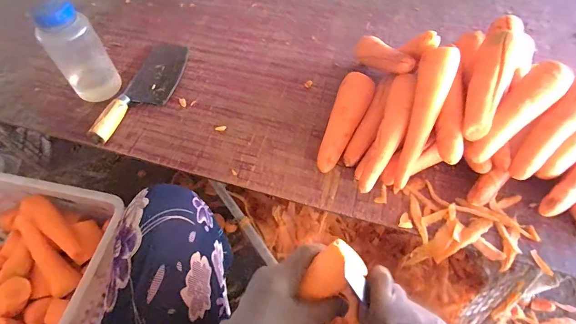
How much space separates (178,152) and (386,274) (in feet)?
1.259

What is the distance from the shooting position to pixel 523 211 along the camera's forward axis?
495 mm

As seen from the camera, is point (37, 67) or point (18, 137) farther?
point (18, 137)

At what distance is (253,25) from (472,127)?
1.639 feet

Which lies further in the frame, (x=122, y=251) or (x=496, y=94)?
(x=496, y=94)

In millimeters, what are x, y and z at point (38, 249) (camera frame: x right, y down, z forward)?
(-469, 165, 639)

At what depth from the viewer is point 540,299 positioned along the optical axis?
2.441 ft

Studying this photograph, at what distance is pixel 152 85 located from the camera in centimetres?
63.3

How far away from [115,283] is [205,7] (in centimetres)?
63.5

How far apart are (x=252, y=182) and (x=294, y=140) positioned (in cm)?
10.3

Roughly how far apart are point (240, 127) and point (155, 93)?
18.2 cm

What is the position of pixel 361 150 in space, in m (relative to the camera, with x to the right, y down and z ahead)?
(0.115, -0.017, 0.532)

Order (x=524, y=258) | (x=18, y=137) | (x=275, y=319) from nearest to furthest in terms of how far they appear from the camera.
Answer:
1. (x=275, y=319)
2. (x=524, y=258)
3. (x=18, y=137)

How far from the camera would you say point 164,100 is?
2.057 ft

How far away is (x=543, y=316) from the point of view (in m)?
0.723

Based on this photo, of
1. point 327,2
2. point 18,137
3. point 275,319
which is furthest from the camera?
point 18,137

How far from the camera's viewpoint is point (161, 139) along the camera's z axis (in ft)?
1.912

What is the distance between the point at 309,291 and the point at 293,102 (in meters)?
0.358

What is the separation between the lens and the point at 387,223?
1.615 feet

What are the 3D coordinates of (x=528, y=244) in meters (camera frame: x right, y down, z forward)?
(0.331, 0.113, 0.468)

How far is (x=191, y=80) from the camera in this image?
25.62 inches

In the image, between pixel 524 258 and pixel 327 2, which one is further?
pixel 327 2

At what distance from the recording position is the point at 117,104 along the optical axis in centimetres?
58.8
